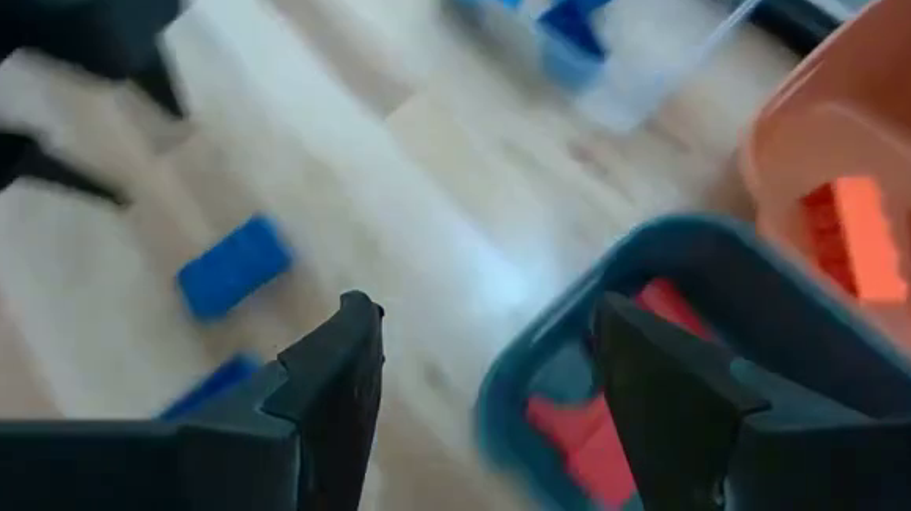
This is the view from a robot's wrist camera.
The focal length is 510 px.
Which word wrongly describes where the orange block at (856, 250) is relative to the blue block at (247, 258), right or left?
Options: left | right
left
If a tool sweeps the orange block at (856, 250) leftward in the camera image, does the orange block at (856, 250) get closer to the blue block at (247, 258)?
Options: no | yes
yes
